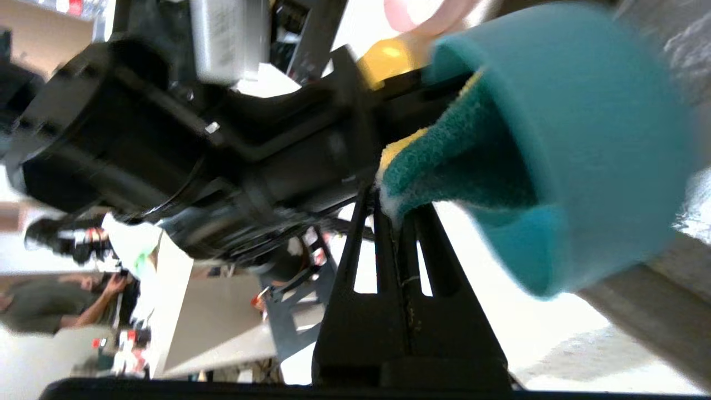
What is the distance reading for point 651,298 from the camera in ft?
1.16

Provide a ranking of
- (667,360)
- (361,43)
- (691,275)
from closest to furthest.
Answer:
1. (667,360)
2. (691,275)
3. (361,43)

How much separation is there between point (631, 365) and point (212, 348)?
1.83 meters

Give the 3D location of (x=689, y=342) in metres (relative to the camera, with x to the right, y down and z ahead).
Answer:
(0.268, 0.113, 0.284)

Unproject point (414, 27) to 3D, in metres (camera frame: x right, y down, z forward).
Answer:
(0.071, -0.207, 0.424)

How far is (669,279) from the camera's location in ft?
1.30

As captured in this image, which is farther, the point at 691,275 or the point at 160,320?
the point at 160,320

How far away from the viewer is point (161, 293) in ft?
5.10

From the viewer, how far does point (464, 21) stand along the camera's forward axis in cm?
41.0

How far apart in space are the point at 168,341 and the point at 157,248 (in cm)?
41.2

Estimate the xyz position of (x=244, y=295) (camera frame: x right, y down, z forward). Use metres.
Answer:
(-0.671, 0.568, 2.174)

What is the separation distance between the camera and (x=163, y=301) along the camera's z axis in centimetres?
153.4

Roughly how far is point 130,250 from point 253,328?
748mm

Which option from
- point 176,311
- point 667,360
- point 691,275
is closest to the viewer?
point 667,360

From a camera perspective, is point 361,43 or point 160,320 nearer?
point 361,43

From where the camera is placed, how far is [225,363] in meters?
1.71

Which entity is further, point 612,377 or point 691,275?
point 691,275

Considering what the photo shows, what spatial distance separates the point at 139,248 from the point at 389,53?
1.55m

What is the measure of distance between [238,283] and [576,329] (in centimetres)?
218.4

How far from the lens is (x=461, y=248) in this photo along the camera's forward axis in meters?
0.39

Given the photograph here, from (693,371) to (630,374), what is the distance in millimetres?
36

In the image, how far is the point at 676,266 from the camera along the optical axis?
0.41 m

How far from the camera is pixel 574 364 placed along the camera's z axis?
29.3 centimetres
